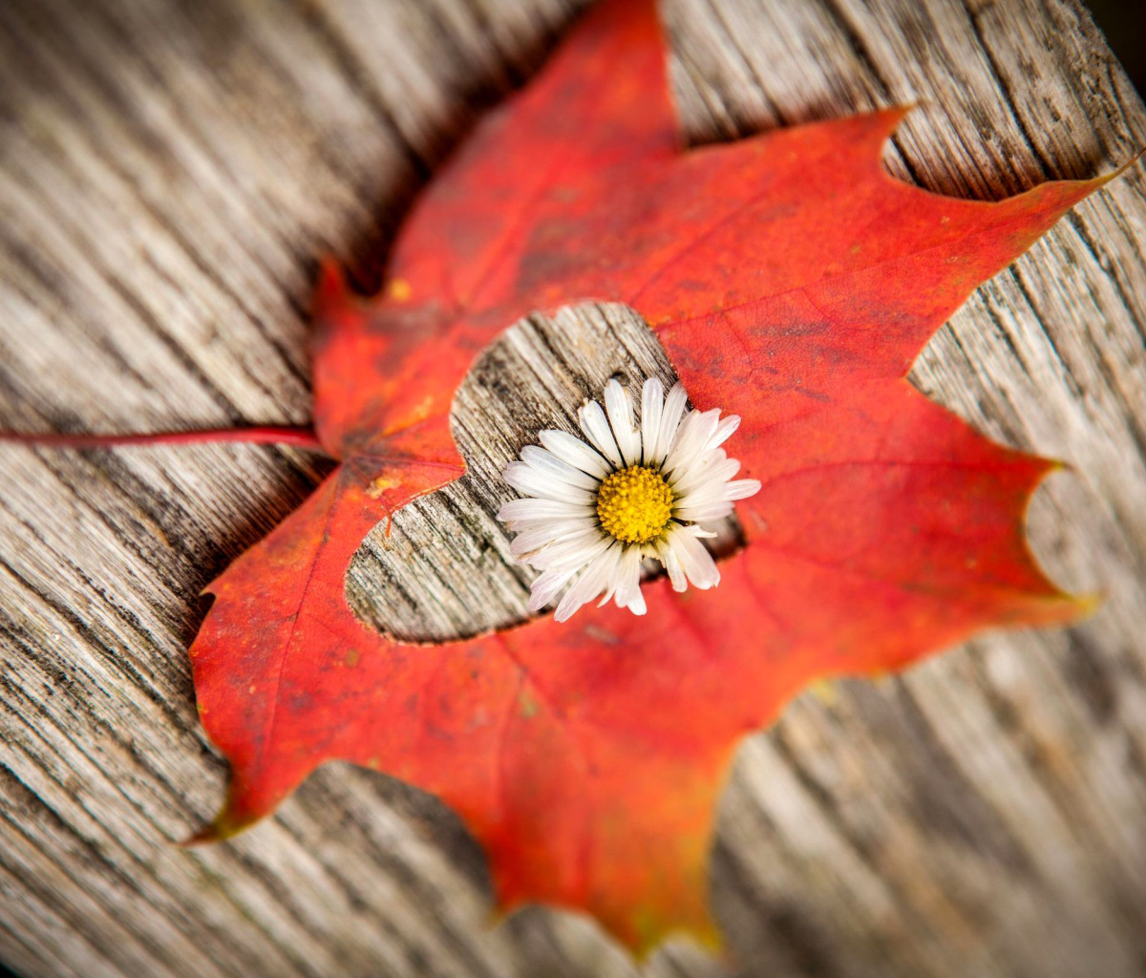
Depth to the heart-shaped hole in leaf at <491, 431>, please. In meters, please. 0.071
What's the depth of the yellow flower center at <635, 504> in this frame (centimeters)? 6.9
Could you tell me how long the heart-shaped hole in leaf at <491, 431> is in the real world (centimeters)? 3.5
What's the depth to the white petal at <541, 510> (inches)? 2.7
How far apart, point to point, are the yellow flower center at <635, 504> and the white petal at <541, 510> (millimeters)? 8
